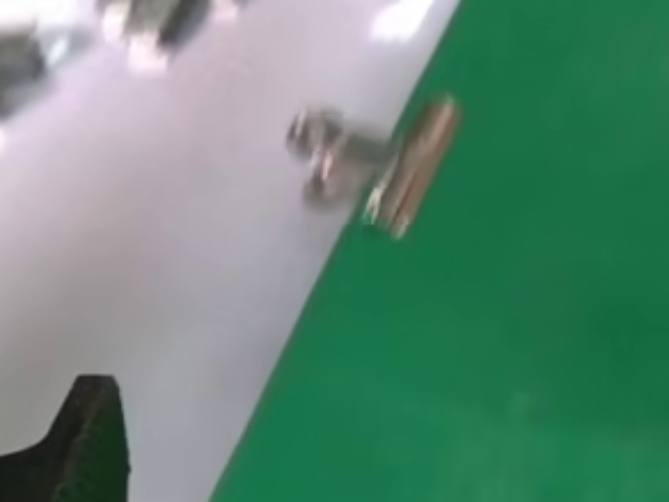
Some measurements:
| sensor-to-point (635, 381) distance | 13 inches. |
| sensor-to-point (660, 324) distance | 13 inches. |
| sensor-to-point (392, 310) distance | 14 inches. |
| sensor-to-point (626, 271) distance | 14 inches. |
| sensor-to-point (175, 131) distance | 22 inches. |
| sensor-to-point (292, 399) distance | 13 inches. |
